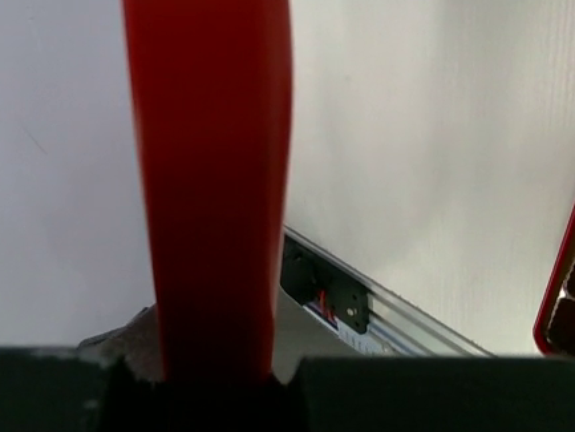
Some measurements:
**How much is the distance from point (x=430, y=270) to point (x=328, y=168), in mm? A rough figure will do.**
143mm

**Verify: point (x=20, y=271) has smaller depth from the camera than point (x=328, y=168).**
No

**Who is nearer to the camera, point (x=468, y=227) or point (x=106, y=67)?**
Point (x=468, y=227)

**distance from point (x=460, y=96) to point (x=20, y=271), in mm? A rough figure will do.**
675mm

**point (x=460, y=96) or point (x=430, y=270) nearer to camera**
Point (x=460, y=96)

